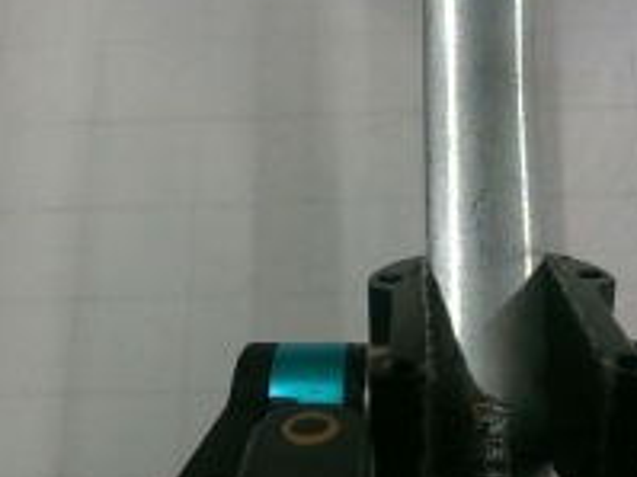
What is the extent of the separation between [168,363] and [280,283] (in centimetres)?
2.7

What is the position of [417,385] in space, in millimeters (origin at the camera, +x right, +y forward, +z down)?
(10, 72, 15)

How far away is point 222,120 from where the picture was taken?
158 millimetres

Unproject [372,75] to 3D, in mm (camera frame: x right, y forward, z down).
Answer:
(13, 156, -36)

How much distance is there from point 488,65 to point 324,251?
5.9cm

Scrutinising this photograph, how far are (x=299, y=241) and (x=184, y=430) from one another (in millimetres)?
44

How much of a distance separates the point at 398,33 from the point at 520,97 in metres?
0.067

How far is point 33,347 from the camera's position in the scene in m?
0.148

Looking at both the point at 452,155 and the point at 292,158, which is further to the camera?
the point at 292,158

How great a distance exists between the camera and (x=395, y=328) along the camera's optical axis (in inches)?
3.19

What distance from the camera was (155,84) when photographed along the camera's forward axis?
6.43 inches

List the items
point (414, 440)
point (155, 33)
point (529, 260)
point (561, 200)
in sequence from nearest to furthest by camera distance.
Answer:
point (414, 440)
point (529, 260)
point (561, 200)
point (155, 33)

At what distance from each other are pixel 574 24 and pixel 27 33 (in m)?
0.124

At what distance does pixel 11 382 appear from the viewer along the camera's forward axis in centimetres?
14.6

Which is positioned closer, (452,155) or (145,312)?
(452,155)

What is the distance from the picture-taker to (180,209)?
6.01 inches

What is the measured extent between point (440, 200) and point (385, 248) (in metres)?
0.045

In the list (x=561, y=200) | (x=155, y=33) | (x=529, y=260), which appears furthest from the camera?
(x=155, y=33)

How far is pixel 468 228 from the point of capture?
0.095 m

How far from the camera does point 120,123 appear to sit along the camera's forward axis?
161mm

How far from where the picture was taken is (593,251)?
13.6 cm

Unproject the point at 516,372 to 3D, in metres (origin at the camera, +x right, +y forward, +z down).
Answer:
(0.027, 0.090, 0.018)

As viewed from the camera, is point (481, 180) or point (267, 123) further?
point (267, 123)
